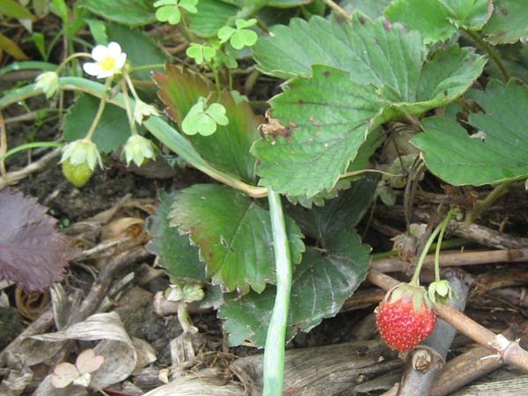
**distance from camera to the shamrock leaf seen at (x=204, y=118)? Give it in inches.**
15.1 in.

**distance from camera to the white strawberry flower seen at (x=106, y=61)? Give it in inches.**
15.8 in.

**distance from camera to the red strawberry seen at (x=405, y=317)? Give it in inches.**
13.8 in.

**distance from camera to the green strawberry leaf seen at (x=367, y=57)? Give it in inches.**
15.1 in.

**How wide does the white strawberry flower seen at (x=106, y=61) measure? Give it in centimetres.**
1.5 cm.

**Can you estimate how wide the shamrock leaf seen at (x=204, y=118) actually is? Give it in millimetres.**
16 mm.

